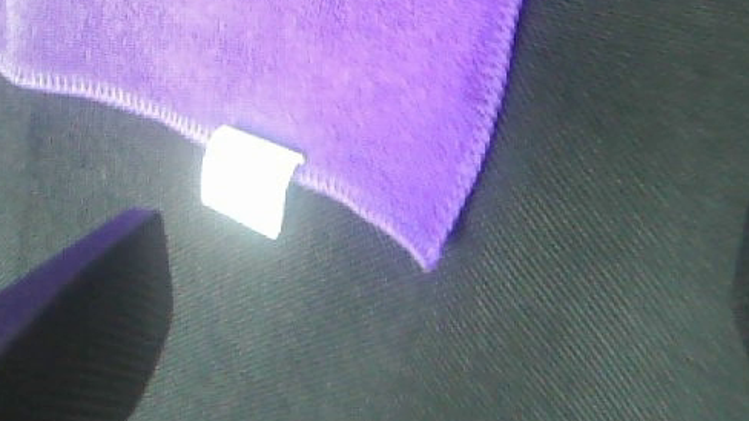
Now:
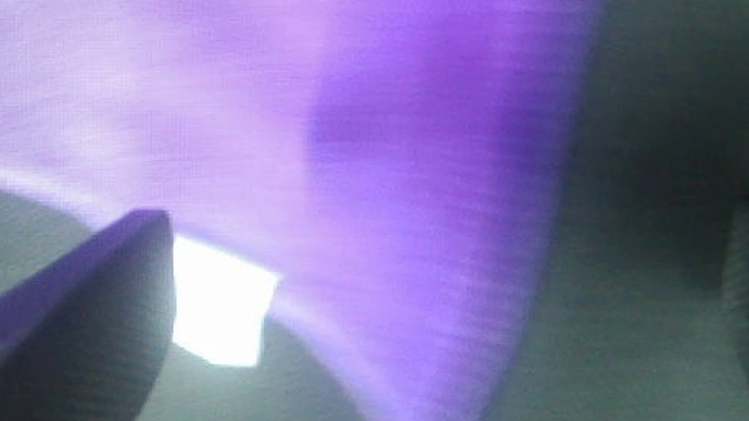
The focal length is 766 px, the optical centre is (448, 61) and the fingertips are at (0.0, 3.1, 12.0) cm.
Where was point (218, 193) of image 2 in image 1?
[265, 96]
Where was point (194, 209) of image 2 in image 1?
[246, 110]
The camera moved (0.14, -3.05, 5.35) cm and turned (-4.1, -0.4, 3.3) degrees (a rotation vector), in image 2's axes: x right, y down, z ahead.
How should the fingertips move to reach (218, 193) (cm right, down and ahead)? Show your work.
Match in image 1: (265, 96)
Lens distortion: small
With the camera's turn undone = (265, 96) rotated by (4.1, 0.4, -3.3) degrees = (272, 51)
Parallax in y = 51 - 193 = -142 px
Pixels from centre = 51 - 61 = -10 px
Depth = (focal length * move down - pixels from centre * move ahead) / parallax = (766 * (-3.05) - (-10) * 5.35) / (-142) = (-2336.3 - (-53.5)) / (-142) = -2282.8 / (-142) = 16.1 cm
Right of the camera = (x - centre x) * depth / focal length = (218 - 448) * 16.1 / 766 = -4.8 cm
Down from the camera = (y - centre y) * depth / focal length = (193 - 61) * 16.1 / 766 = 2.8 cm
From the fingertips = (right, down, depth) - fingertips = (-4.8, 2.8, 16.1) - (0.0, 3.1, 12.0) = (-4.8, -0.3, 4.1) cm
Would closing now pinch that exact spot? no
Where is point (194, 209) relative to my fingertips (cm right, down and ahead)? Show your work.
Match in image 1: (246, 110)
Lens distortion: small
With the camera's turn undone = (246, 110) rotated by (4.1, 0.4, -3.3) degrees = (254, 66)
Parallax in y = 66 - 209 = -143 px
Pixels from centre = 66 - 61 = 5 px
Depth = (focal length * move down - pixels from centre * move ahead) / parallax = (766 * (-3.05) - 5 * 5.35) / (-143) = (-2336.3 - 26.75) / (-143) = -2363.05 / (-143) = 16.5 cm
Right of the camera = (x - centre x) * depth / focal length = (194 - 448) * 16.5 / 766 = -5.5 cm
Down from the camera = (y - centre y) * depth / focal length = (209 - 61) * 16.5 / 766 = 3.2 cm
From the fingertips = (right, down, depth) - fingertips = (-5.5, 3.2, 16.5) - (0.0, 3.1, 12.0) = (-5.5, 0.1, 4.5) cm
Would closing now pinch that exact spot? no
